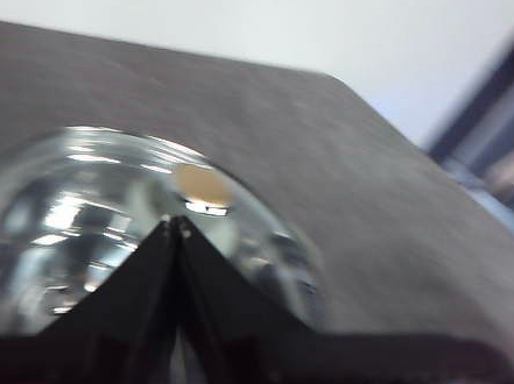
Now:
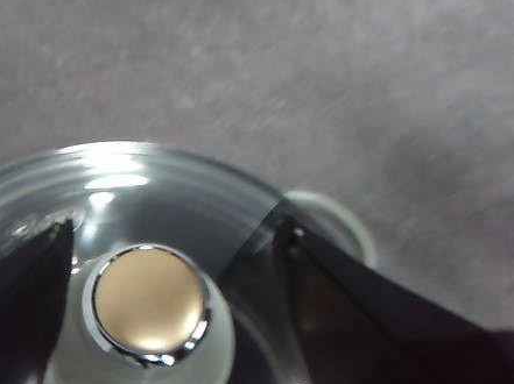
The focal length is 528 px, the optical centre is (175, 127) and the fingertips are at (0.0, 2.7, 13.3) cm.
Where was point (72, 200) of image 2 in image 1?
[131, 170]
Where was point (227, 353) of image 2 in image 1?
[235, 243]
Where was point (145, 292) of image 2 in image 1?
[200, 184]
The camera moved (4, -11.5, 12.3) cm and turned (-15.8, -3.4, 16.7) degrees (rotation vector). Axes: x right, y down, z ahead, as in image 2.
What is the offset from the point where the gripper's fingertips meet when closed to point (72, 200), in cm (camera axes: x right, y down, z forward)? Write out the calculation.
Same point in image 1: (131, 170)
Lens distortion: small
With the camera's turn undone = (131, 170) rotated by (15.8, 3.4, -16.7) degrees = (155, 32)
Disparity in y = 32 - 200 = -168 px
Pixels from centre = 32 - 127 = -95 px
Depth = (focal length × move down - pixels from centre × move ahead) / disparity = (528 × (-11.5) - (-95) × 12.3) / (-168) = (-6072 - (-1168.5)) / (-168) = -4903.5 / (-168) = 29.2 cm
Right of the camera = (x - centre x) × depth / focal length = (72 - 175) × 29.2 / 528 = -5.7 cm
Down from the camera = (y - centre y) × depth / focal length = (200 - 127) × 29.2 / 528 = 4.0 cm
From the fingertips = (right, down, depth) - fingertips = (-5.7, 4.0, 29.2) - (0.0, 2.7, 13.3) = (-5.7, 1.3, 15.9) cm
Would the fingertips close on that exact spot? no
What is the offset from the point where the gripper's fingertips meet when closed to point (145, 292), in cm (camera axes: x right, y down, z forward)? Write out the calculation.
Same point in image 1: (200, 184)
Lens distortion: small
With the camera's turn undone = (200, 184) rotated by (15.8, 3.4, -16.7) degrees = (226, 25)
Disparity in y = 25 - 292 = -267 px
Pixels from centre = 25 - 127 = -102 px
Depth = (focal length × move down - pixels from centre × move ahead) / disparity = (528 × (-11.5) - (-102) × 12.3) / (-267) = (-6072 - (-1254.6)) / (-267) = -4817.4 / (-267) = 18.0 cm
Right of the camera = (x - centre x) × depth / focal length = (145 - 175) × 18.0 / 528 = -1.0 cm
Down from the camera = (y - centre y) × depth / focal length = (292 - 127) × 18.0 / 528 = 5.6 cm
From the fingertips = (right, down, depth) - fingertips = (-1.0, 5.6, 18.0) - (0.0, 2.7, 13.3) = (-1.0, 2.9, 4.7) cm
Would the fingertips close on that exact spot? no
